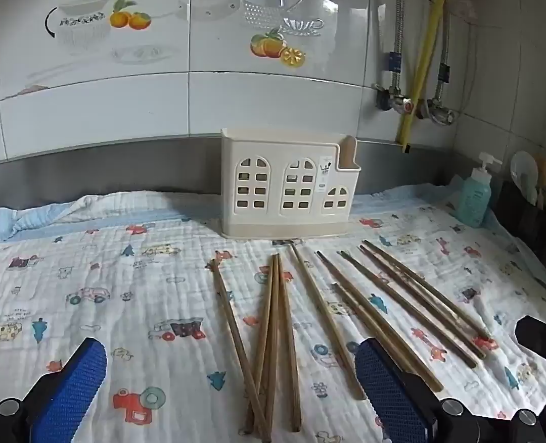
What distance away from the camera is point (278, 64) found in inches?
19.22

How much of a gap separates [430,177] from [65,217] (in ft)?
2.555

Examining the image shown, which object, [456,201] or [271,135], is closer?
[271,135]

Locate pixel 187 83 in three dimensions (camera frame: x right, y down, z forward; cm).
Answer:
(-12.9, -22.6, 45.3)

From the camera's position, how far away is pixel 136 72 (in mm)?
414

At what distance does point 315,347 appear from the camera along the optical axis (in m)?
0.275

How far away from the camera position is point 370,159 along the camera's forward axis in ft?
2.006

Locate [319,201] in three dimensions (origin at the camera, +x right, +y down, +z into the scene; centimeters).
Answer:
(6.5, -2.8, 43.0)

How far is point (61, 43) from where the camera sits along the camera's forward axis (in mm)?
341

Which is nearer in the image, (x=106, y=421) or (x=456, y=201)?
(x=106, y=421)

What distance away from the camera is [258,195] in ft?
1.331

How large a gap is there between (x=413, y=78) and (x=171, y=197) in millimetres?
558

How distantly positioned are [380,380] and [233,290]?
261 millimetres

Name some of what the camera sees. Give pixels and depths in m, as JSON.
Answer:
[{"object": "patterned white cloth", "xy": [136, 311], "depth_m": 0.285}, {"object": "cream plastic utensil holder", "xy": [285, 185], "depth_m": 0.405}]

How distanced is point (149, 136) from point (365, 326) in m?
0.423

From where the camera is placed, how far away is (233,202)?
408 millimetres

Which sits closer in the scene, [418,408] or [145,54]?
[418,408]

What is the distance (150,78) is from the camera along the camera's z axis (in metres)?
0.427
